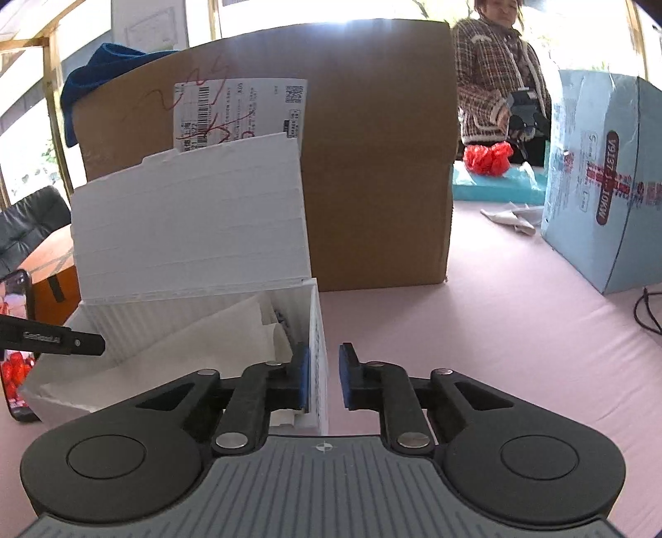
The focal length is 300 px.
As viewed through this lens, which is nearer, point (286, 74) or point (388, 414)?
point (388, 414)

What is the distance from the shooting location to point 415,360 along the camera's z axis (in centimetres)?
26.3

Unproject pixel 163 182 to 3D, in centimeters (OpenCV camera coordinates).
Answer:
(-11.9, -7.1, 20.1)

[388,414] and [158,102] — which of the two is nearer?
[388,414]

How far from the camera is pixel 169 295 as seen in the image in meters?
0.215

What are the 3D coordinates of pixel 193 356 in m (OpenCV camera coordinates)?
(-0.095, 0.058, 0.207)

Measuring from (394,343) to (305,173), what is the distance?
18.2 centimetres

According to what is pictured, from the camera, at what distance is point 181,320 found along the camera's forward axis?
212 mm

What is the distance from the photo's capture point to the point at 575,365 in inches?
8.44

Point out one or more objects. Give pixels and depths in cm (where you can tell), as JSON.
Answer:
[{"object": "pink desk", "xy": [497, 331], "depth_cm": 27.4}, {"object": "pale blue carton", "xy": [600, 186]}, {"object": "checked jacket", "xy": [492, 79], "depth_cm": 76.5}, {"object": "tall brown cardboard box", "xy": [372, 166], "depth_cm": 27.5}, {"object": "printed shipping label", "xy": [244, 112], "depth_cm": 25.1}, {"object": "red bag", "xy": [488, 157], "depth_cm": 60.0}]

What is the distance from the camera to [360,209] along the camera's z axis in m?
0.302

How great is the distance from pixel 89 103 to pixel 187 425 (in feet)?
1.224

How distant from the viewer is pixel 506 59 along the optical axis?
720 mm

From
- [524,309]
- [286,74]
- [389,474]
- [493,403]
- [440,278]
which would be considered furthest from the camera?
[440,278]

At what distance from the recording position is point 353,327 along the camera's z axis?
31.0cm

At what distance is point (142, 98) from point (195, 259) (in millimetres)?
196

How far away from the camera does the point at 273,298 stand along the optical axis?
7.97 inches
